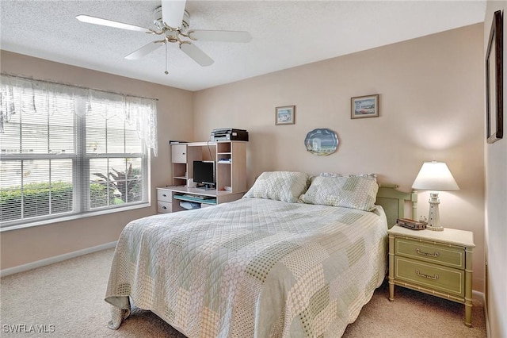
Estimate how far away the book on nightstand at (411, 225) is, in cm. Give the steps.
Edge pixels: (396, 221), (426, 226)
True size ≈ 27.6 cm
Size in the image = √((426 − 396)² + (226 − 221)²) = 30 px
Focal length ≈ 270 px
Depth = focal length × true size / size in the image = 270 × 27.6 / 30 = 248.4 cm
